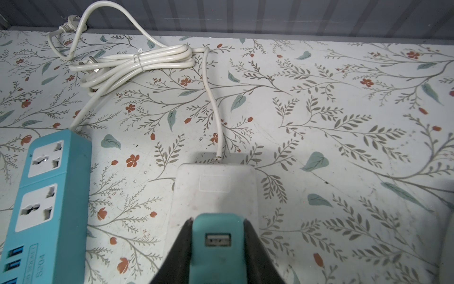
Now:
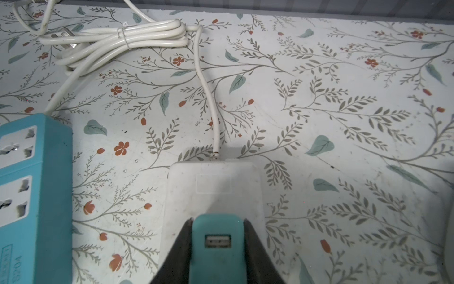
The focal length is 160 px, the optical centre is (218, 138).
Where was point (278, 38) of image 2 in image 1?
[277, 60]
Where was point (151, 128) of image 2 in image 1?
[159, 142]
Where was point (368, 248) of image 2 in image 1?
[361, 264]
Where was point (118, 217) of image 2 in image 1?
[127, 223]
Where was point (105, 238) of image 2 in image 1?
[114, 242]
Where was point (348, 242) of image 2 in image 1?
[341, 257]
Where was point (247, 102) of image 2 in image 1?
[246, 119]
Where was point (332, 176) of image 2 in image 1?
[326, 191]
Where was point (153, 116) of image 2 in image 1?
[161, 132]
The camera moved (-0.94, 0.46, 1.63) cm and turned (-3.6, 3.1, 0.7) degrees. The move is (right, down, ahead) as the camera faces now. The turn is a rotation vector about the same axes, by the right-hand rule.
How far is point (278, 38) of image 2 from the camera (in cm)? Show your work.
Same point in image 1: (277, 60)
Lens distortion: small, but non-square pixels can throw off triangulation
Depth by eye ≈ 23.5 cm
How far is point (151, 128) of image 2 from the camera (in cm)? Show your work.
Same point in image 1: (159, 142)
Lens distortion: small
Without the rotation = (159, 142) rotated by (3.6, -3.1, -0.7) degrees = (149, 133)
Shift in y = 133 − 128 = 5 px, too small to triangulate
Depth by eye ≈ 18.7 cm
